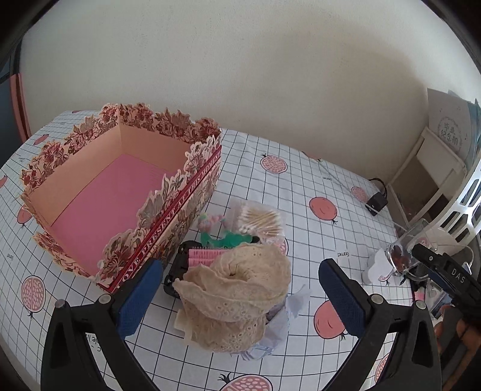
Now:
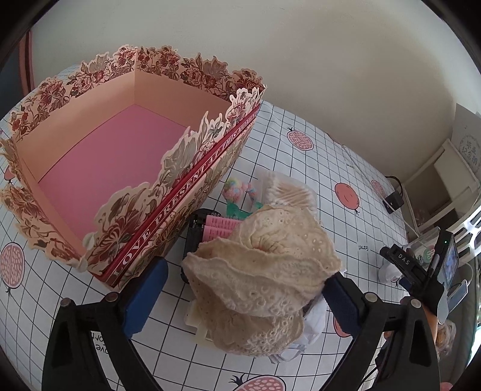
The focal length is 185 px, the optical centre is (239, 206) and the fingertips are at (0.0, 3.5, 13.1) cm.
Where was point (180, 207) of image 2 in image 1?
[160, 241]
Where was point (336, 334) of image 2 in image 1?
[318, 336]
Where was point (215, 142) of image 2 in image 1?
[179, 190]
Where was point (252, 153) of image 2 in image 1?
[227, 186]
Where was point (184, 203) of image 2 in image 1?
[164, 238]
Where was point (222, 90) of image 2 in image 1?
[190, 137]
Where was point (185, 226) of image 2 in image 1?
[171, 254]
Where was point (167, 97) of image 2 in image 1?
[149, 146]
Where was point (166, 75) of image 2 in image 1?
[144, 127]
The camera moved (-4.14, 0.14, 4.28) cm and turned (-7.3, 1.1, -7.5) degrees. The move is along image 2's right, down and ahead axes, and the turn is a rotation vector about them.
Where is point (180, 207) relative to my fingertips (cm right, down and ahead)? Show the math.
Match in image 1: (160, 241)
Lens distortion: too large to triangulate
Depth ≈ 12.1 cm
Right of the camera ≈ -4.0 cm
Down from the camera ≈ 0.0 cm
Offset = (right, down, depth) − fingertips = (-4.0, 0.0, 12.1) − (0.0, 3.5, 13.1) = (-4.0, -3.5, -1.0) cm
Would the fingertips close on that exact spot? no
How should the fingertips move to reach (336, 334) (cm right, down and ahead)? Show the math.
Match in image 1: (318, 336)
Lens distortion: too large to triangulate
Depth ≈ 17.1 cm
Right of the camera ≈ 12.4 cm
Down from the camera ≈ 16.3 cm
Offset = (right, down, depth) − fingertips = (12.4, 16.3, 17.1) − (0.0, 3.5, 13.1) = (12.4, 12.8, 4.0) cm
Would the fingertips close on that exact spot? no
